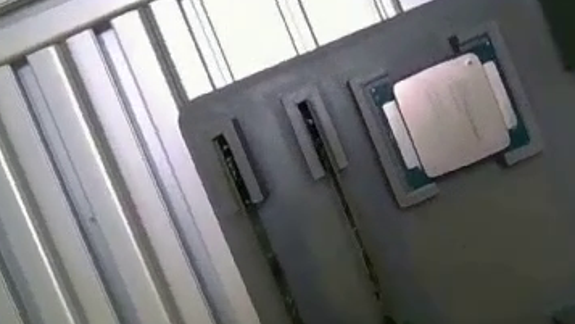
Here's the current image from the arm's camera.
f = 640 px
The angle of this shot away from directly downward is 2 deg.
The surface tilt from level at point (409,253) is 0 deg.
